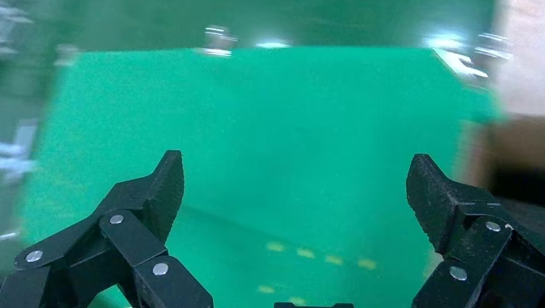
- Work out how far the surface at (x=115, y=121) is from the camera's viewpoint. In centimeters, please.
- Around 89.7 centimetres.
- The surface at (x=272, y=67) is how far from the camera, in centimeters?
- The camera is 66.0 centimetres from the surface at (x=272, y=67).
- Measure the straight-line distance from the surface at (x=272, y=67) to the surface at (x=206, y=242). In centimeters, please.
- Close to 35.9 centimetres.
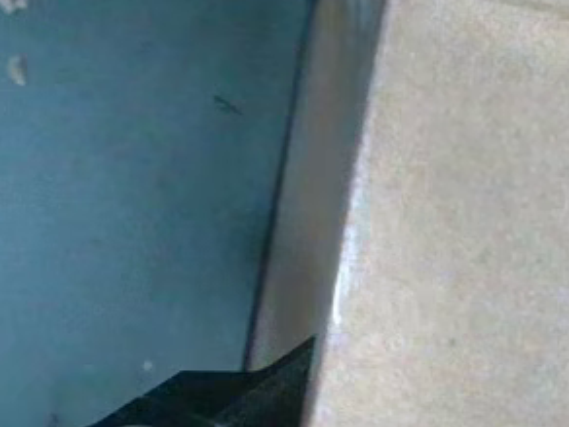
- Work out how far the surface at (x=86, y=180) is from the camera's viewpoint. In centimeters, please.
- Around 27.9 centimetres.
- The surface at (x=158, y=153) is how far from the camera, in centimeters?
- The camera is 28.0 centimetres from the surface at (x=158, y=153).
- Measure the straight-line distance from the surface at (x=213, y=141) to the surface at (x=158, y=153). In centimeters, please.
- Close to 1.7 centimetres.
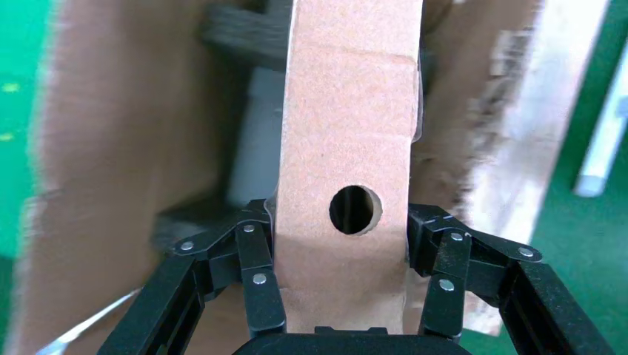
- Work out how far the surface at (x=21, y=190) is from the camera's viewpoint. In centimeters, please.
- Around 44.8 centimetres.
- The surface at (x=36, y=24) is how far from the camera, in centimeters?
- The camera is 43.3 centimetres from the surface at (x=36, y=24).
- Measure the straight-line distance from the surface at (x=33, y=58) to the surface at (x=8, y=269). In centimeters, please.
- Close to 30.4 centimetres.
